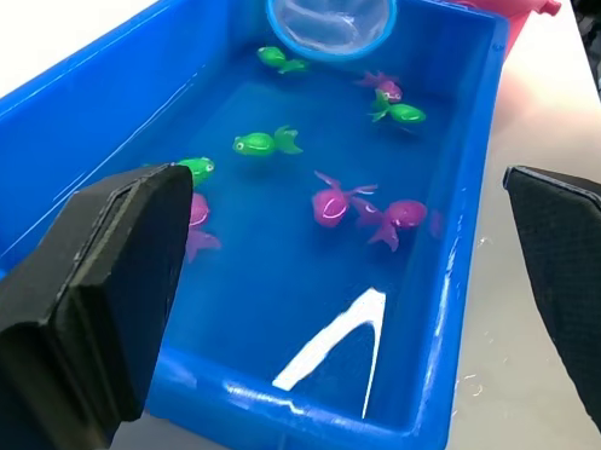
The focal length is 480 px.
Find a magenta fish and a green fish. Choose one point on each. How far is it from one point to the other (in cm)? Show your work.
Magenta fish: pixel (385, 84), depth ≈ 33.1 cm
Green fish: pixel (255, 144), depth ≈ 27.5 cm
Gap in the image plane ≈ 9.6 cm
Depth gap = 33.1 - 27.5 = 5.6 cm
Straight-line distance = √(gap in the image plane² + depth gap²) = √(9.6² + 5.6²) = 11.1 cm
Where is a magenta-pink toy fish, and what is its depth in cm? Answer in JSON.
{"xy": [330, 202], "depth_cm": 24.8}
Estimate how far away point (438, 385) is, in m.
0.13
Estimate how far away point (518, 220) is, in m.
0.10
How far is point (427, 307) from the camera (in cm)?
15.7
